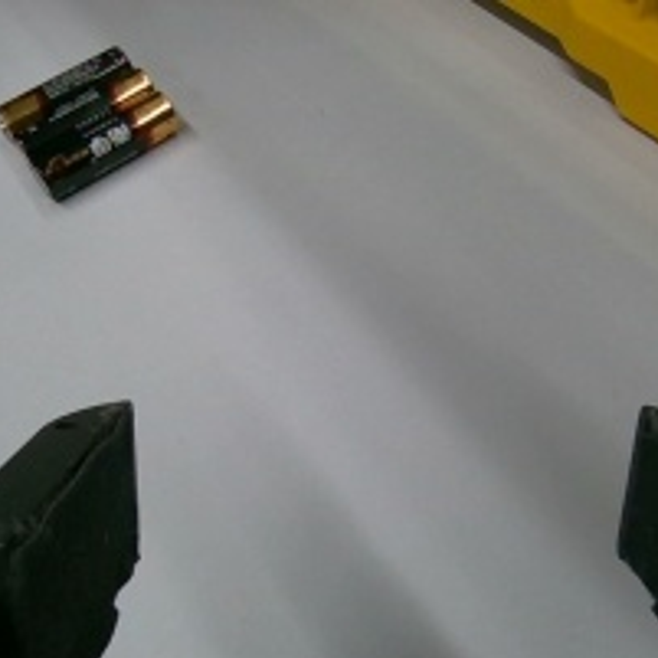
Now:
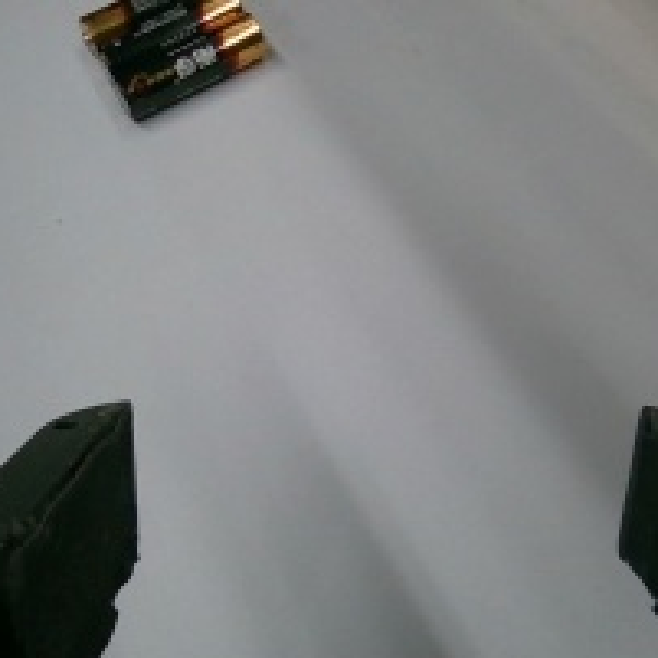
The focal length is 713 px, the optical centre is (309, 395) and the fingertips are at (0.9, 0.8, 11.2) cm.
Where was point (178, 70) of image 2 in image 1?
[94, 149]
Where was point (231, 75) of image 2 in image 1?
[147, 151]
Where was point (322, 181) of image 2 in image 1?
[243, 243]
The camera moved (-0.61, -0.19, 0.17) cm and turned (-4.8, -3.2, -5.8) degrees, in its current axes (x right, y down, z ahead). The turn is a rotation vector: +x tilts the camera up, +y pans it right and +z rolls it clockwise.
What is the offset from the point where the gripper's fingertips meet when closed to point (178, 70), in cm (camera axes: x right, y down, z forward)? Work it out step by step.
In image 1: (94, 149)
Lens distortion: small
Without the rotation = (94, 149) rotated by (4.8, 3.2, 5.8) degrees = (159, 65)
Shift in x = 159 - 178 = -19 px
Pixels from centre = 159 - 309 = -150 px
Depth = (focal length * move right - pixels from centre * move ahead) / shift = (713 * (-0.61) - (-150) * 0.17) / (-19) = (-434.93 - (-25.5)) / (-19) = -409.43 / (-19) = 21.5 cm
Right of the camera = (x - centre x) * depth / focal length = (178 - 309) * 21.5 / 713 = -4.0 cm
Down from the camera = (y - centre y) * depth / focal length = (70 - 395) * 21.5 / 713 = -9.8 cm
From the fingertips = (right, down, depth) - fingertips = (-4.0, -9.8, 21.5) - (0.9, 0.8, 11.2) = (-4.9, -10.6, 10.3) cm
Between the fingers? no
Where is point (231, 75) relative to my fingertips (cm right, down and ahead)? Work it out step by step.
In image 1: (147, 151)
Lens distortion: small
Without the rotation = (147, 151) rotated by (4.8, 3.2, 5.8) degrees = (213, 71)
Shift in x = 213 - 231 = -18 px
Pixels from centre = 213 - 309 = -96 px
Depth = (focal length * move right - pixels from centre * move ahead) / shift = (713 * (-0.61) - (-96) * 0.17) / (-18) = (-434.93 - (-16.32)) / (-18) = -418.61 / (-18) = 23.3 cm
Right of the camera = (x - centre x) * depth / focal length = (231 - 309) * 23.3 / 713 = -2.5 cm
Down from the camera = (y - centre y) * depth / focal length = (75 - 395) * 23.3 / 713 = -10.5 cm
From the fingertips = (right, down, depth) - fingertips = (-2.5, -10.5, 23.3) - (0.9, 0.8, 11.2) = (-3.4, -11.3, 12.1) cm
Between the fingers? no
